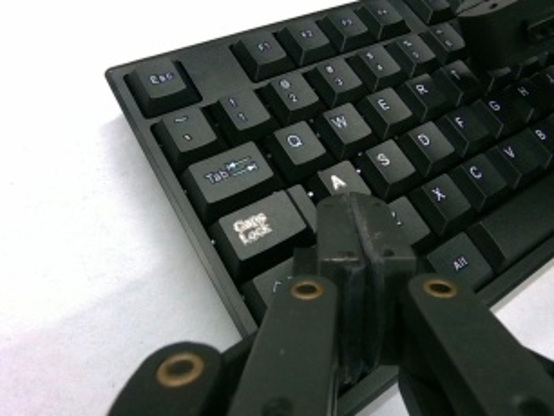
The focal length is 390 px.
In the real world, how wide is the key at column 230, row 179?
Answer:
I'd put it at 1.7 centimeters.
The key at column 230, row 179 length?
Answer:
Around 2.5 centimeters, longest side.
